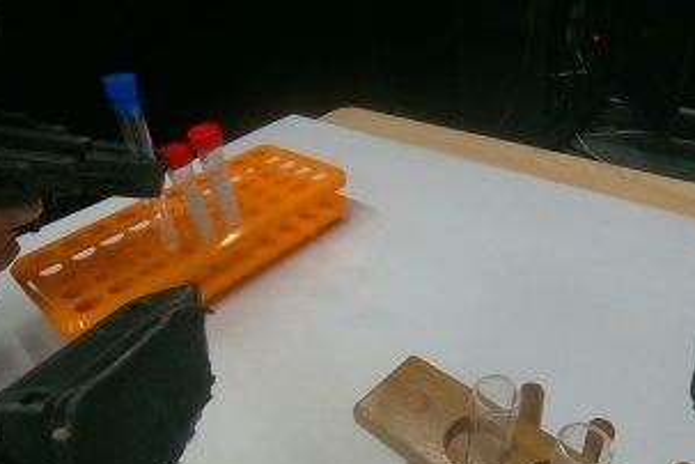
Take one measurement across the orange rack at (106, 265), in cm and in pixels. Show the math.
Actual span ≈ 23.9 cm
Opposite edges: (45, 311), (342, 172)
Apparent span = sqrt((342 - 45)^2 + (311 - 172)^2) = 328 px
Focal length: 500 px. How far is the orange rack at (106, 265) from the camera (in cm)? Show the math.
Distance from the camera = focal length * actual span / apparent span = 500 * 23.9 / 328 = 36.4 cm
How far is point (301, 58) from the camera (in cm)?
150.4
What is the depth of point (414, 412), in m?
0.183
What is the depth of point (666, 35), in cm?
153.9
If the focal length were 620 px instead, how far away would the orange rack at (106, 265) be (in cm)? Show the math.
Distance from the camera = focal length * actual span / apparent span = 620 * 23.9 / 328 = 45.2 cm
